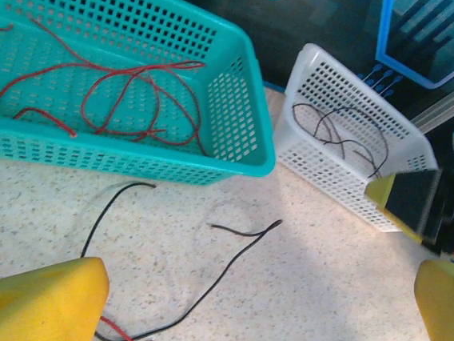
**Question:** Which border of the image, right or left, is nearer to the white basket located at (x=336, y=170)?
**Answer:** right

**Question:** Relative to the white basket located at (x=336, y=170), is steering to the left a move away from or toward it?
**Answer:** away from

